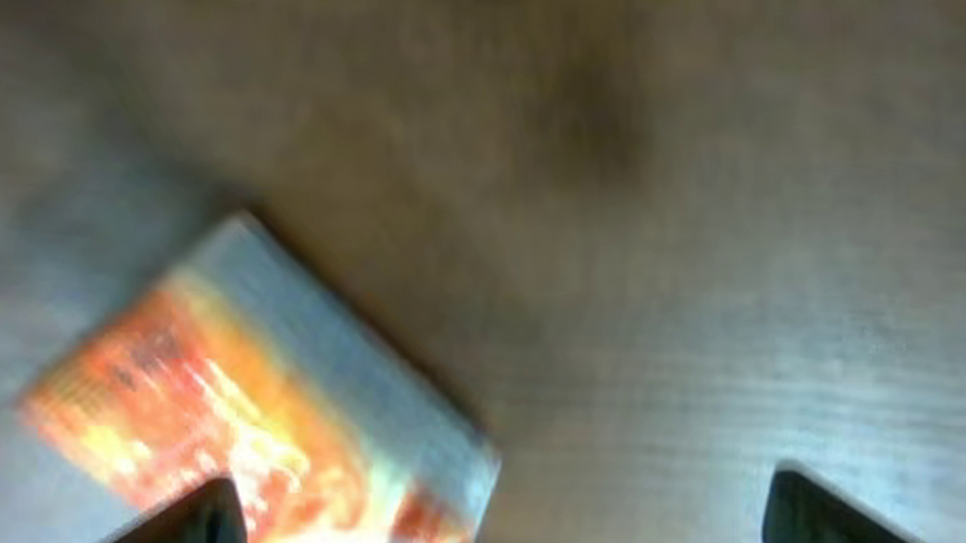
The small orange snack packet at (x=235, y=382) lies ahead of the gripper tips, along the gripper axis, by 4.2 cm.
Lining my fingers up with the small orange snack packet at (x=235, y=382) takes a sideways move of 5.4 cm left.
